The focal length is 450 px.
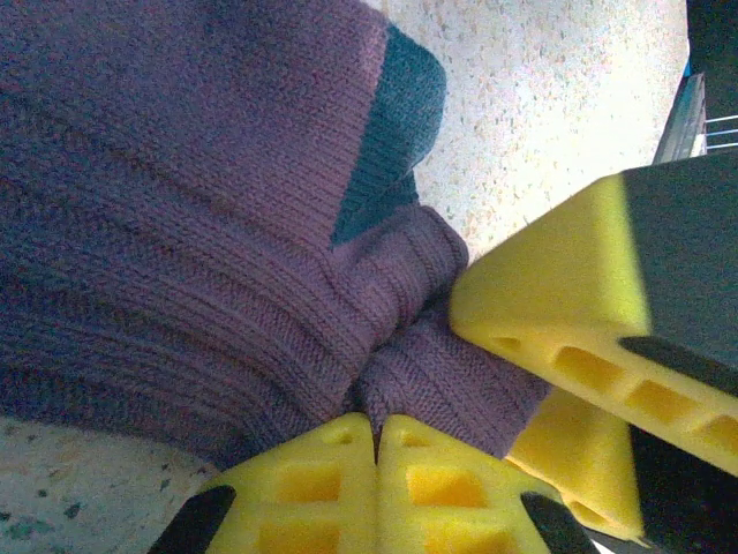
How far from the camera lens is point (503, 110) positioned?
0.557 feet

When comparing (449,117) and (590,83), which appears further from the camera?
(590,83)

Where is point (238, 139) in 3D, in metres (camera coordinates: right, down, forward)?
(-0.021, -0.022, 0.072)

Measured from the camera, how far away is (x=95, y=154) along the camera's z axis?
0.207 ft

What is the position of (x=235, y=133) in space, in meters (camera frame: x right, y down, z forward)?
(-0.021, -0.023, 0.072)

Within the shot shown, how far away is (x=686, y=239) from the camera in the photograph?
0.235 ft

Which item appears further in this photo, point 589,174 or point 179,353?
point 589,174

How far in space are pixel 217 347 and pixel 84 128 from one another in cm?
3.8

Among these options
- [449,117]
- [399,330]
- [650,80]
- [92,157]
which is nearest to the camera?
[92,157]

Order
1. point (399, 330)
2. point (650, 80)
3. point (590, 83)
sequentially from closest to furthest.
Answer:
point (399, 330) → point (590, 83) → point (650, 80)

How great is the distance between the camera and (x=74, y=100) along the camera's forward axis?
0.061 metres

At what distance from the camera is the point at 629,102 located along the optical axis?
301mm

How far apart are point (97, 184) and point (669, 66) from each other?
48.4 cm

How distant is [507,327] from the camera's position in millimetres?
84

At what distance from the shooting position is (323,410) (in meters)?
0.084

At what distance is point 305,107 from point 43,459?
6.9 centimetres

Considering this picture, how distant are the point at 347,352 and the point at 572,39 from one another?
0.214 metres

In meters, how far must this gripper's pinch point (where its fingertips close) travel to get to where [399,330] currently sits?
0.024

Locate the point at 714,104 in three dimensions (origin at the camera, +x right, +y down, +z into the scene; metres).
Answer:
(0.418, -0.208, 0.537)

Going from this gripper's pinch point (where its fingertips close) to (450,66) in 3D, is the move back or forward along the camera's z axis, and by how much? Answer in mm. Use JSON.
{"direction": "forward", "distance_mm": 49}

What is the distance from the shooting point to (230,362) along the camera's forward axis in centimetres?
7.8

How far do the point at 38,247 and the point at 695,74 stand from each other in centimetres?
67.6

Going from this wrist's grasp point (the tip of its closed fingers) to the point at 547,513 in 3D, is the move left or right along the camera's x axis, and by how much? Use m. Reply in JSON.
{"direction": "right", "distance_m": 0.022}

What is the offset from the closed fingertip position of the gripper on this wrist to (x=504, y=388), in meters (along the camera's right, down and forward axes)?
(0.028, -0.010, 0.003)

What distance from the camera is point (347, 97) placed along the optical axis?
0.254 feet

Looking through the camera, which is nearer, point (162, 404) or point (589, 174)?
point (162, 404)
